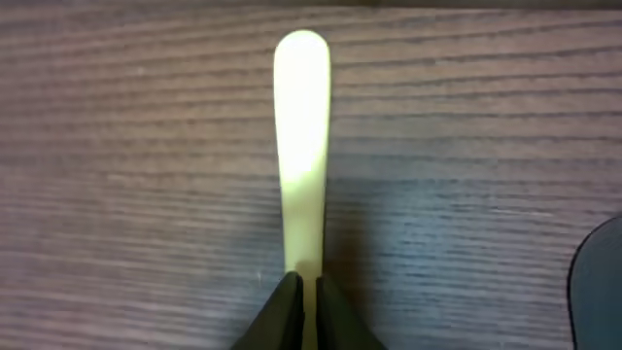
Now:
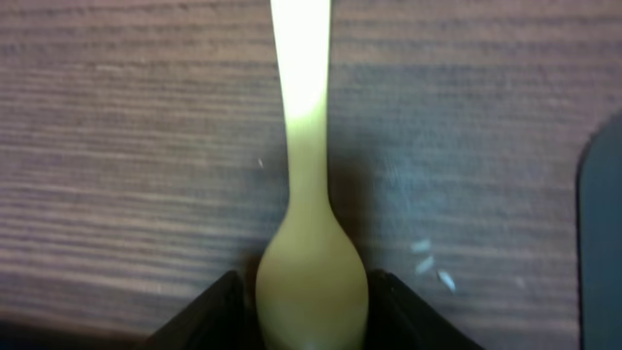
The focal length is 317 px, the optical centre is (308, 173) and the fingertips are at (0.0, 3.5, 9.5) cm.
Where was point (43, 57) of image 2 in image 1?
[60, 167]
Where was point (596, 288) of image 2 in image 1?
out of view
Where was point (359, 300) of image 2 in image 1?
out of view
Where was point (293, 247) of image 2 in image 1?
out of view
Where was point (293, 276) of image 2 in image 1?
out of view
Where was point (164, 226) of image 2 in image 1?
[162, 338]
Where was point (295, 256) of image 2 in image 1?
out of view
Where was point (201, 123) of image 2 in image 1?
[203, 233]
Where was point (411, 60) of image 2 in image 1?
[401, 175]
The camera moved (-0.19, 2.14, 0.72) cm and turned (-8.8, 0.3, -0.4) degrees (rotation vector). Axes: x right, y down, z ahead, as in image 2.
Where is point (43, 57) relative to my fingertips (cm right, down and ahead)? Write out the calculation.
Match in image 1: (60, 167)
Lens distortion: small
Corrected for the turn = (60, 167) rotated by (8.8, -0.3, 0.4) degrees = (54, 116)
Parallax in y = 116 - 57 = 59 px
Pixels from centre = 116 - 173 = -57 px
Depth = (focal length * move down - pixels from centre * move ahead) / parallax = (317 * 2.14 - (-57) * 0.72) / 59 = (678.38 - (-41.04)) / 59 = 719.42 / 59 = 12.2 cm
Right of the camera ≈ -10.4 cm
Down from the camera ≈ -4.5 cm
Offset = (right, down, depth) - fingertips = (-10.4, -4.5, 12.2) - (0.0, 3.5, 9.5) = (-10.4, -8.0, 2.7) cm
Between the fingers? no
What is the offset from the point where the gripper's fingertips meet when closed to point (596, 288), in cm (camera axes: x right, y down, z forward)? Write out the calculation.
Match in image 1: out of view, so can't triangulate
Depth ≈ 9.4 cm
Right of the camera ≈ 8.7 cm
Down from the camera ≈ 3.4 cm
Offset = (right, down, depth) - fingertips = (8.7, 3.4, 9.4) - (0.0, 3.5, 9.5) = (8.7, -0.1, -0.1) cm
Between the fingers? no
